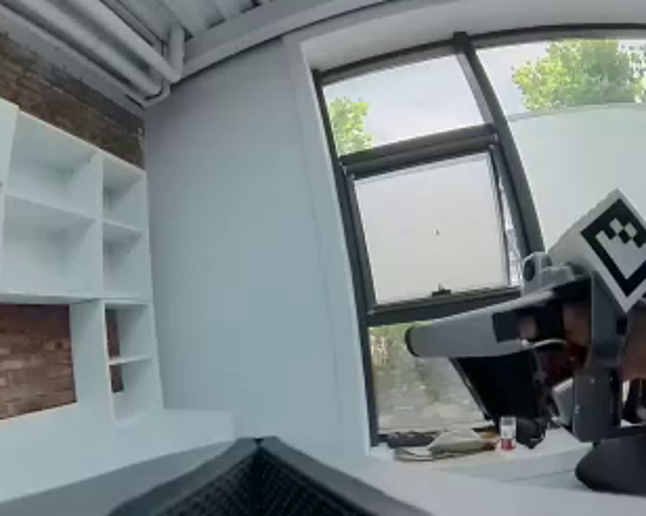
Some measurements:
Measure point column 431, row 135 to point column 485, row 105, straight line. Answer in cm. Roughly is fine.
approx. 36 cm
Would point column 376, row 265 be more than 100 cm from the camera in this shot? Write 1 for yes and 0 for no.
1
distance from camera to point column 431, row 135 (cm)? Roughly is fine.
approx. 171 cm
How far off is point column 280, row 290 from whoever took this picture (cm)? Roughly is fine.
approx. 148 cm
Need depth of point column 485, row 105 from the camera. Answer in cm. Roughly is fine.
approx. 166 cm
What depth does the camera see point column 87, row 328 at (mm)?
approx. 1011 mm
